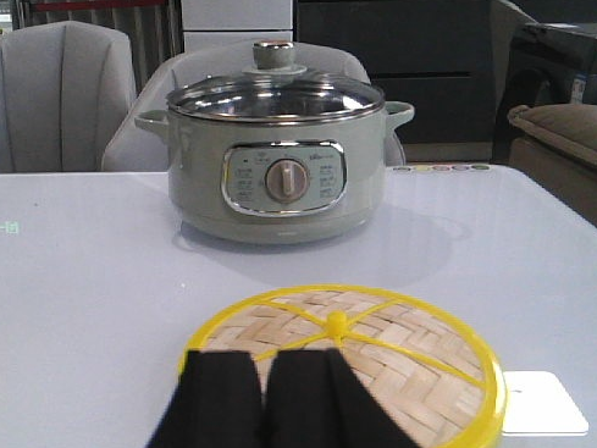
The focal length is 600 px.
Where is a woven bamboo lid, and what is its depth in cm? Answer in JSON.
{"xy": [434, 375], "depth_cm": 38.2}
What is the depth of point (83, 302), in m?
0.536
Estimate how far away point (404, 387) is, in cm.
36.8
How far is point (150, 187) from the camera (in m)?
0.824
